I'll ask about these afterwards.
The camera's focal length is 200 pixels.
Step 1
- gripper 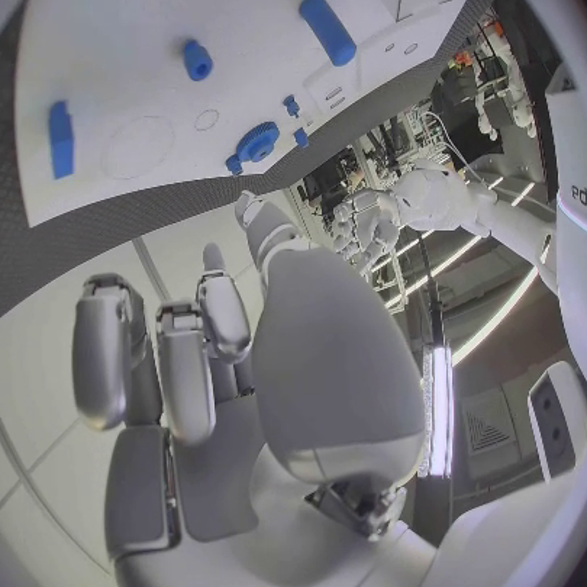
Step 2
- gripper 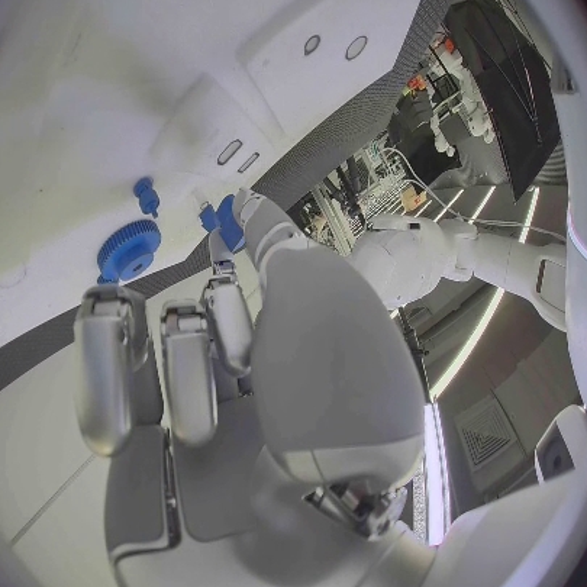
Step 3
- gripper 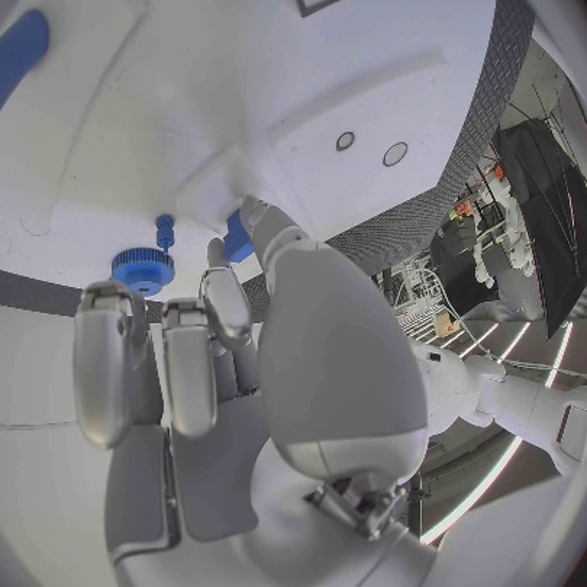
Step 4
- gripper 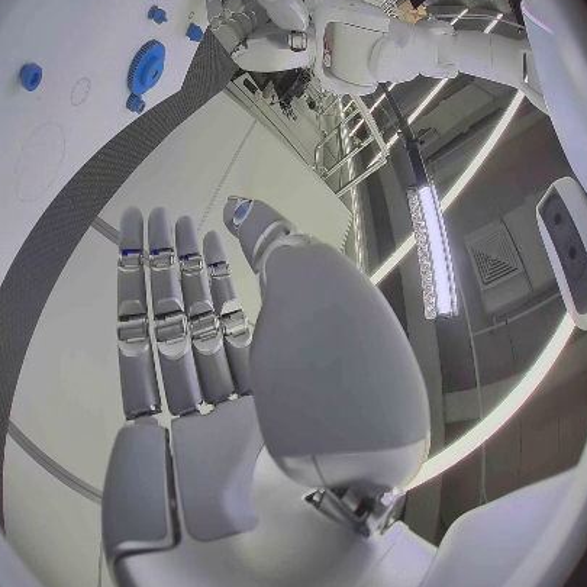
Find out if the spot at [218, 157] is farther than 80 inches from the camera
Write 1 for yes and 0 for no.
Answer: 0
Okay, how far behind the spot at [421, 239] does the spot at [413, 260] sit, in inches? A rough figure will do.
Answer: 76
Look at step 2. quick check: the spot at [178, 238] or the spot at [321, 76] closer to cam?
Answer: spot at [321, 76]
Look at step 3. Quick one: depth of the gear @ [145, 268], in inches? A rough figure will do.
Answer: 6
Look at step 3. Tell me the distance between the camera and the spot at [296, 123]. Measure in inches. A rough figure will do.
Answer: 4
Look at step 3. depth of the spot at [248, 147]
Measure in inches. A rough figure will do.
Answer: 4
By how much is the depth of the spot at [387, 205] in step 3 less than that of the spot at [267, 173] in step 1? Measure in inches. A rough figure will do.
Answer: 9
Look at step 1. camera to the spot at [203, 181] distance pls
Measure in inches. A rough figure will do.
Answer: 10
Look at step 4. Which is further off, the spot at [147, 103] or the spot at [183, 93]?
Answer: spot at [183, 93]
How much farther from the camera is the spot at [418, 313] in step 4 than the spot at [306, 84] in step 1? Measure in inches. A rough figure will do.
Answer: 91
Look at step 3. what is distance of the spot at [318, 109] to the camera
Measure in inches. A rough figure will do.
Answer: 3
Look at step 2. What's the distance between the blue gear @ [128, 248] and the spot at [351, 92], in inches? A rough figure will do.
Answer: 10
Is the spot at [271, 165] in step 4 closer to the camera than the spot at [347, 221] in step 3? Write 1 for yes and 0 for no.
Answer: 0
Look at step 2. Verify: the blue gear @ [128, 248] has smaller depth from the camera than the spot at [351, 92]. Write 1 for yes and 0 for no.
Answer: 1
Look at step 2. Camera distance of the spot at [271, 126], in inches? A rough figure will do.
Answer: 6
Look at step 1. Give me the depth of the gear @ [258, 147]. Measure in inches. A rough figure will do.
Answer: 9
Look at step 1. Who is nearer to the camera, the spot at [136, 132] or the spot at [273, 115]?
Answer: spot at [136, 132]
